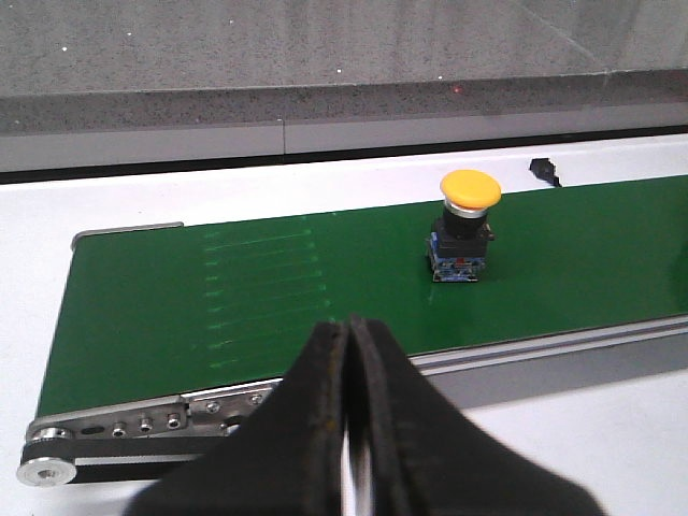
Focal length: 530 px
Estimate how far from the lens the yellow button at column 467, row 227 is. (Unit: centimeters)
Around 34.0 cm.

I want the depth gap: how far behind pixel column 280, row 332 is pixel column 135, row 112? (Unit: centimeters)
Around 19.5 cm.

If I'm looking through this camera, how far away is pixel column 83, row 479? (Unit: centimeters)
Around 28.8 cm.

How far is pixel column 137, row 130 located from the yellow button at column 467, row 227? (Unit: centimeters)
Around 37.0 cm.

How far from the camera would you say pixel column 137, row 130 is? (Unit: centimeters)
Around 54.3 cm.

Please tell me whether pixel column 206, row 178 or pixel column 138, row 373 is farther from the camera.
Pixel column 206, row 178.

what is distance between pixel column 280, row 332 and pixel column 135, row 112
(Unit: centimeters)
Around 31.5 cm.

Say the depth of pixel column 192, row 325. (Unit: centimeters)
Around 33.3 cm.

